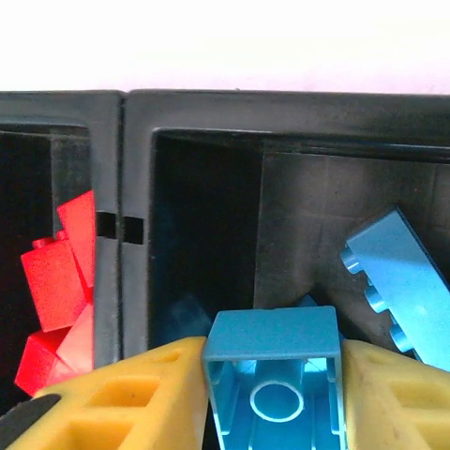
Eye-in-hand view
The distance from the fingertips to the blue lego is 9 mm.
